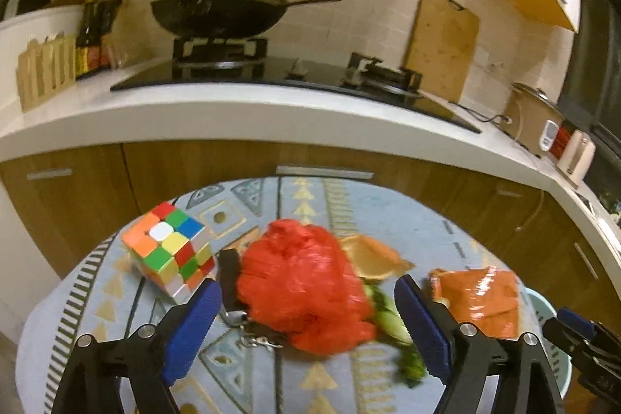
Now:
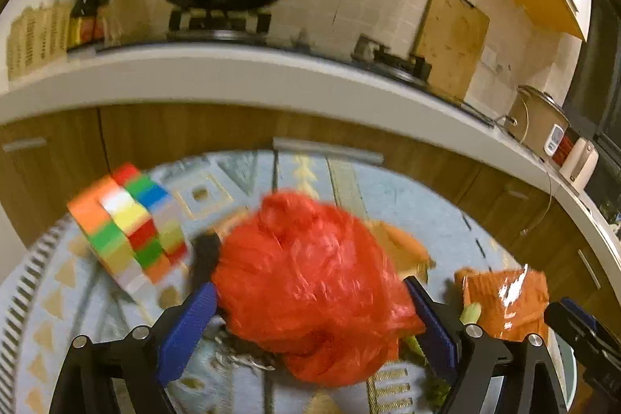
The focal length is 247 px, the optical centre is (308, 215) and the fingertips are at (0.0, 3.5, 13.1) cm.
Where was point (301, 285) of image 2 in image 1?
[296, 284]
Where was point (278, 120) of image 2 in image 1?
[280, 148]
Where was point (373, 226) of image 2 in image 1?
[354, 239]
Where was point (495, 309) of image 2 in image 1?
[462, 303]
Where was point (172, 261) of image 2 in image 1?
[204, 273]
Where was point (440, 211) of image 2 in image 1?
[422, 220]
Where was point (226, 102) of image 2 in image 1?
[234, 138]
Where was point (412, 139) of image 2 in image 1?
[398, 156]
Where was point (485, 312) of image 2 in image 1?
[452, 306]
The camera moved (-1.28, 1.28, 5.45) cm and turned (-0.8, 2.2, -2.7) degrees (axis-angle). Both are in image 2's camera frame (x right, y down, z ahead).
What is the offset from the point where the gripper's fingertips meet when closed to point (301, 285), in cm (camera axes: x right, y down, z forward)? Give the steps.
In image 1: (296, 284)
Lens distortion: small
Without the rotation = (296, 284) rotated by (0.8, -2.2, 2.7) degrees = (283, 280)
Parallax in x = 283 - 301 = -18 px
Pixels from centre = 283 - 308 = -25 px
Depth = (focal length * move right - pixels from centre * move ahead) / parallax = (247 * (-1.28) - (-25) * 5.45) / (-18) = (-316.16 - (-136.25)) / (-18) = -179.91 / (-18) = 10.0 cm
Right of the camera = (x - centre x) * depth / focal length = (301 - 308) * 10.0 / 247 = -0.3 cm
Down from the camera = (y - centre y) * depth / focal length = (285 - 215) * 10.0 / 247 = 2.8 cm
Offset = (right, down, depth) - fingertips = (-0.3, 2.8, 10.0) - (0.0, 3.5, 13.1) = (-0.3, -0.7, -3.1) cm
Is that point where the fingertips would close? maybe
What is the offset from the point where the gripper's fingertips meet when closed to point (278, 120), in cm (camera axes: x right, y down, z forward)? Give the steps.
In image 1: (280, 148)
Lens distortion: too large to triangulate
Depth: about 25.8 cm
Right of the camera: about -3.3 cm
Down from the camera: about -10.5 cm
Offset = (right, down, depth) - fingertips = (-3.3, -10.5, 25.8) - (0.0, 3.5, 13.1) = (-3.3, -14.0, 12.7) cm
Is that point where the fingertips would close? no
